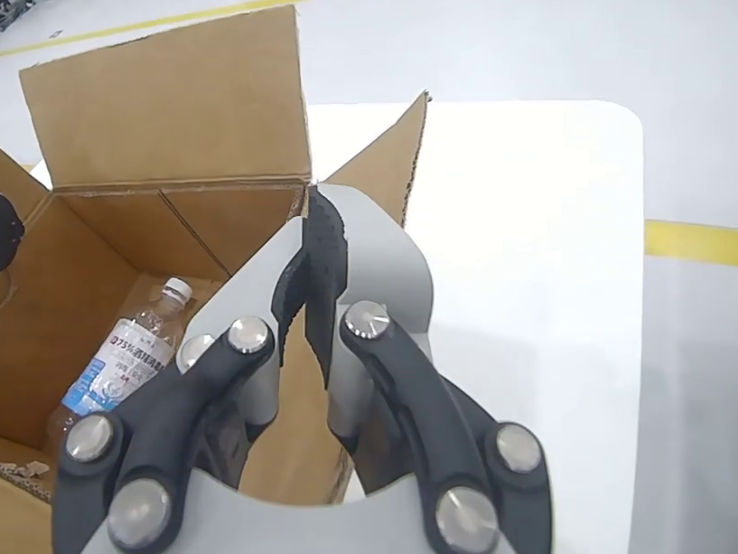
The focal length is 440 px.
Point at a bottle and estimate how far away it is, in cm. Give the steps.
Pixel: (138, 347)
Opposite edges: (47, 421), (184, 308)
Apparent size = sqrt((184 - 47)**2 + (421 - 308)**2) = 178 px
Actual size ~ 17.6 cm
Depth = focal length * actual size / apparent size = 440 * 17.6 / 178 = 43.5 cm
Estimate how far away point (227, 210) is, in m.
0.374
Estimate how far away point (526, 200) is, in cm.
42.9
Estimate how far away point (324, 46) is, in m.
2.006
